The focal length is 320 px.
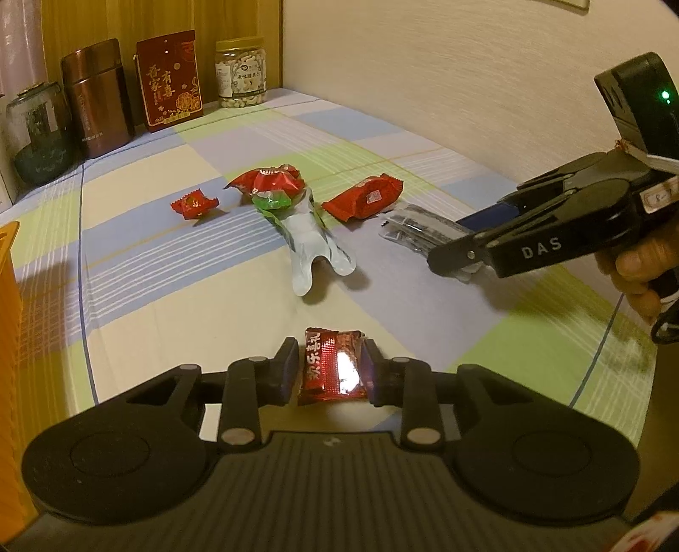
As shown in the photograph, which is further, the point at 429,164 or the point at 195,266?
the point at 429,164

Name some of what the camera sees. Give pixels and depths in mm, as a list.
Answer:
- red candy (333, 367): 148 mm

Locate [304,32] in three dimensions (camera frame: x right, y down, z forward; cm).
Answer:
(-5.6, -49.1, 52.4)

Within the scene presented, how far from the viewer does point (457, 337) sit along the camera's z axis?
0.181 m

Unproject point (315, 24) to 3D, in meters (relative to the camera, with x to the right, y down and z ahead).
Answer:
(-0.032, -0.483, 0.492)

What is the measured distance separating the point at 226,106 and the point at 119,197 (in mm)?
328

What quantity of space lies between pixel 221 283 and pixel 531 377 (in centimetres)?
21.3

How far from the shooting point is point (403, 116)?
0.453 meters

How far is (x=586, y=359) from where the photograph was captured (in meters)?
0.162

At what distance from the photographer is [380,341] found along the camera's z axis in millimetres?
180

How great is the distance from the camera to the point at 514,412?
6.2 centimetres

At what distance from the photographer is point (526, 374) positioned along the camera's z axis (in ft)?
0.523

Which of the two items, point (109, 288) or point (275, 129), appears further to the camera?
point (275, 129)

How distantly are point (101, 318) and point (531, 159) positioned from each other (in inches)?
18.49

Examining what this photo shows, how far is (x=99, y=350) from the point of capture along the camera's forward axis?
164mm

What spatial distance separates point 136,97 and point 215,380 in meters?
0.603

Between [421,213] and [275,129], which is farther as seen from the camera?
[275,129]

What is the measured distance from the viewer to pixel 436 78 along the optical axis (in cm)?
37.3
